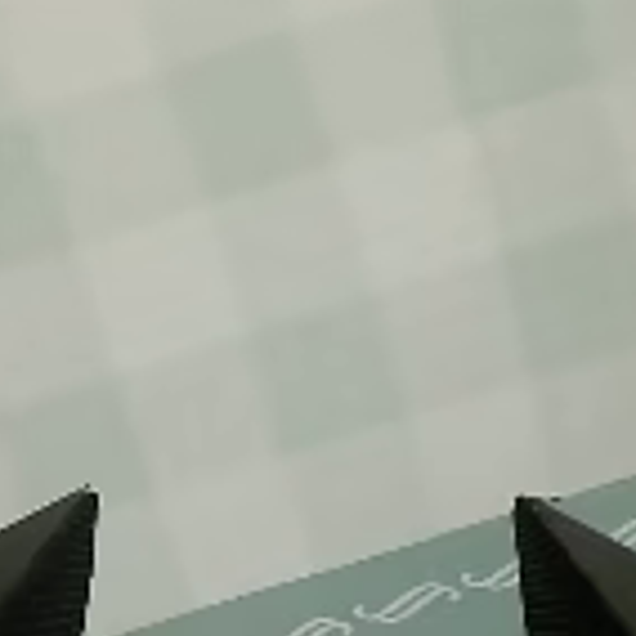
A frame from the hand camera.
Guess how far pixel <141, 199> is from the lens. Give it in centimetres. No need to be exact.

30 centimetres

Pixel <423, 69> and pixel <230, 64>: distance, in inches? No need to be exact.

2 inches

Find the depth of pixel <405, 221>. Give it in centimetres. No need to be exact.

31 centimetres

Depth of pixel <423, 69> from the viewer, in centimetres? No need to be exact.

30 centimetres

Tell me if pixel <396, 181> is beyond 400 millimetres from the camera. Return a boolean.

False

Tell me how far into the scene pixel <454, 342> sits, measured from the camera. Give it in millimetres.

315 millimetres

